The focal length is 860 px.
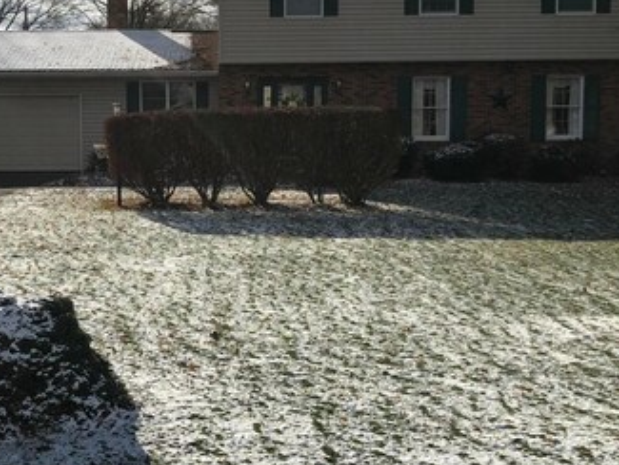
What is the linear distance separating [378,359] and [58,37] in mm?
21357

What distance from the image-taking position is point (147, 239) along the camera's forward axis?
11.0 meters

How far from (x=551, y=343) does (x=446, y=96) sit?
47.9 ft

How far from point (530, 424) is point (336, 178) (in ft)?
31.4

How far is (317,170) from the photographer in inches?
554

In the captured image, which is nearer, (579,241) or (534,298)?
(534,298)

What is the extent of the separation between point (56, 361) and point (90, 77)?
1805cm

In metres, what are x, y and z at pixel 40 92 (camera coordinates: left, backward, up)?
(6.93, -21.70, 3.62)

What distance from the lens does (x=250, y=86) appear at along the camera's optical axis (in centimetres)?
2001

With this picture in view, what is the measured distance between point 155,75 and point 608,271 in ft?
46.8

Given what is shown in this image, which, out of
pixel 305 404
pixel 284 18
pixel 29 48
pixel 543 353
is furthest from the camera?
pixel 29 48

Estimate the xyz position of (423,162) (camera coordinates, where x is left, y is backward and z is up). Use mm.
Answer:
(-2482, -19352, 1536)

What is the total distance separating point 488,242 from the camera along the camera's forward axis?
38.0ft

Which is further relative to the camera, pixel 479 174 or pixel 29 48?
pixel 29 48

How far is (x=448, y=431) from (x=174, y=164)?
32.0 ft

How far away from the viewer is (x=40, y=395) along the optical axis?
4.44m

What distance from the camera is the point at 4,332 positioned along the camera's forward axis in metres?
4.47

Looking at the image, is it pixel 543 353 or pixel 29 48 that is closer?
pixel 543 353

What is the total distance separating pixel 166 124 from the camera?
13.6 metres

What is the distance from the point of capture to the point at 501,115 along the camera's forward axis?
2063 centimetres

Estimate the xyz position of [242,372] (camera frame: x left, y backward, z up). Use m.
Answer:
(0.43, -5.56, -0.90)

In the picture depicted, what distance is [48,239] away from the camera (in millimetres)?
10915

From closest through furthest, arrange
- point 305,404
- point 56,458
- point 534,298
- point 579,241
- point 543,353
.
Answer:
point 56,458
point 305,404
point 543,353
point 534,298
point 579,241
